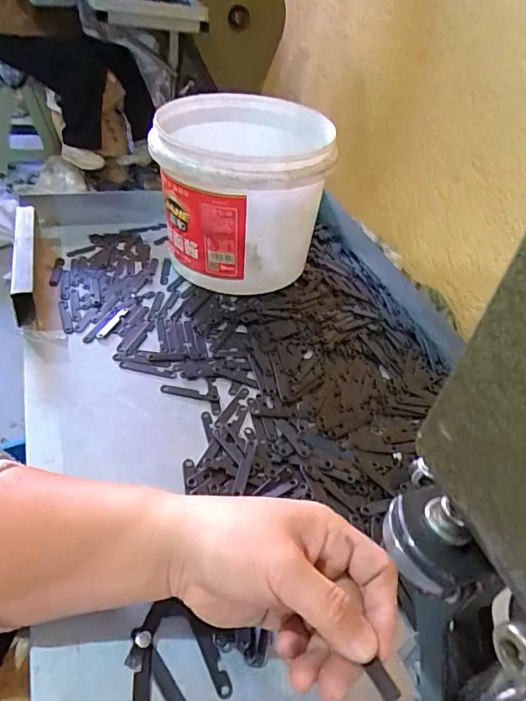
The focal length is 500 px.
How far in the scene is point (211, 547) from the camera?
242 mm

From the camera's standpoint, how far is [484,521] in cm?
9.6

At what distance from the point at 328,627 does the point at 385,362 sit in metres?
0.313

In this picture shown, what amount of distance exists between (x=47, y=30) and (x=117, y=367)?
7.450 feet

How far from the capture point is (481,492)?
0.095 m

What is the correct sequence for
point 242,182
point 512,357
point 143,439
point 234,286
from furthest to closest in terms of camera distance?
1. point 234,286
2. point 242,182
3. point 143,439
4. point 512,357

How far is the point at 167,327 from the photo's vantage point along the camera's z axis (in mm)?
500

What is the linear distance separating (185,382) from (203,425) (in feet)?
0.166

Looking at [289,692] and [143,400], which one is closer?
[289,692]

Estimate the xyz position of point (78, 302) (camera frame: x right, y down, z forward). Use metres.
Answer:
(-0.188, -0.048, 0.511)

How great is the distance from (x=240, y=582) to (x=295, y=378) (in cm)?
24.5

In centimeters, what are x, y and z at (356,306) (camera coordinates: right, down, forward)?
(10.3, -4.9, 55.4)

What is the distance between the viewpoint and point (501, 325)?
0.280 ft

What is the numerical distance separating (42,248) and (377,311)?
383mm

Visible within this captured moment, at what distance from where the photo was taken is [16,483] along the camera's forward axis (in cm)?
28.0

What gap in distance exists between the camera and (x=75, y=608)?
267 mm

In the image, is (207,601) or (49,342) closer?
(207,601)

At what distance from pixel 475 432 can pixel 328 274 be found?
1.722 feet

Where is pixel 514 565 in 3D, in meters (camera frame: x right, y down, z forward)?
(0.045, 0.038, 0.090)

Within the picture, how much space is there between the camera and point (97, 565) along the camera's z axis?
25.4cm

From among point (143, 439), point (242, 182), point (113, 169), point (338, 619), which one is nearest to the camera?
point (338, 619)

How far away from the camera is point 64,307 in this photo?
50.1 cm

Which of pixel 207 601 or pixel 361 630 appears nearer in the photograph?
pixel 361 630
